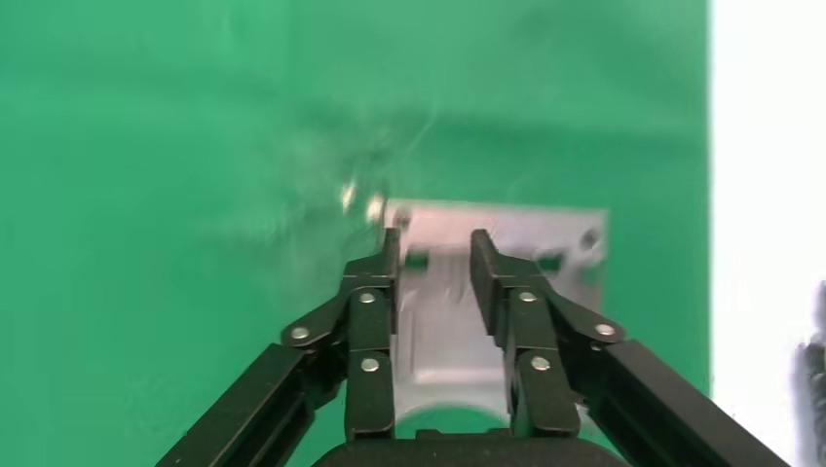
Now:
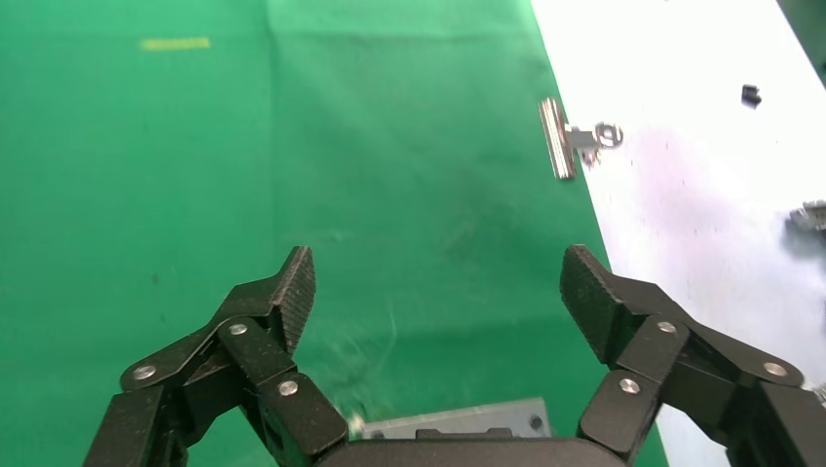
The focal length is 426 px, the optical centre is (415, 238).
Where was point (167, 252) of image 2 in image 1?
[154, 25]
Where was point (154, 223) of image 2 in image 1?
out of view
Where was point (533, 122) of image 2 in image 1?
out of view
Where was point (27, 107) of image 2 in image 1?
out of view
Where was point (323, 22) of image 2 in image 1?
out of view
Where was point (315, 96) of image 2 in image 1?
out of view
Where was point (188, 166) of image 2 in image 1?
out of view
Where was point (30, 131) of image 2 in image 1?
out of view
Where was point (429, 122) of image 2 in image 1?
out of view
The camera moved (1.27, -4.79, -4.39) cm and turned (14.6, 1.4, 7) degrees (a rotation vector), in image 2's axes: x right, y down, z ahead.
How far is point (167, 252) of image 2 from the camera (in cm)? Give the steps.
In image 1: (154, 25)
Lens distortion: small
Corrected for the turn = (154, 25) rotated by (-14.6, -1.4, -7) degrees = (144, 176)
Parallax in y = 176 − 252 = -76 px
Pixels from centre = 176 − 238 = -62 px
Depth = (focal length × move down − pixels from centre × move ahead) ÷ parallax = (426 × (-4.79) − (-62) × (-4.39)) ÷ (-76) = (-2040.54 − 272.18) ÷ (-76) = -2312.72 ÷ (-76) = 30.4 cm
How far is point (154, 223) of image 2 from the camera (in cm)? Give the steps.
In image 1: out of view, so can't triangulate
Depth by eye ≈ 30.2 cm
